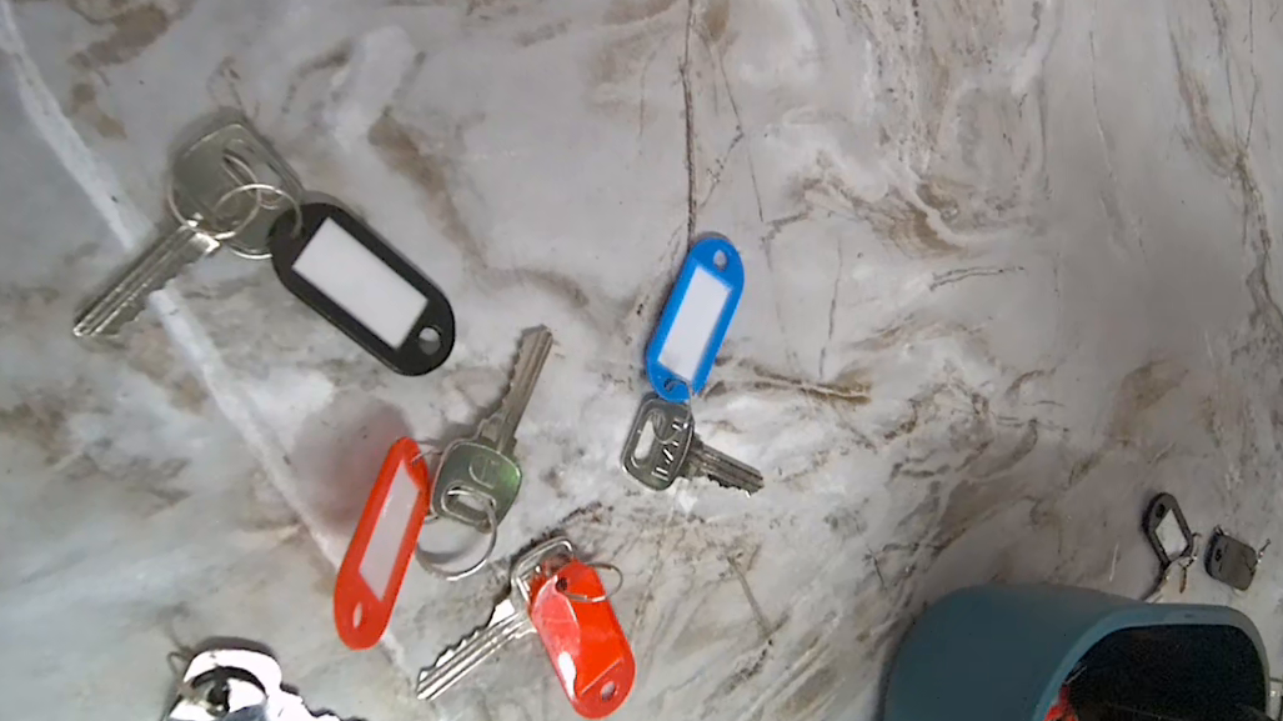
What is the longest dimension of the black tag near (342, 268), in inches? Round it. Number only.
2

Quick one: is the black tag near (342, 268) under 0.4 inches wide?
no

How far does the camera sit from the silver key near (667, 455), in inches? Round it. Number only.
10

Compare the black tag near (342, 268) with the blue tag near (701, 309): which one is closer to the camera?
black tag

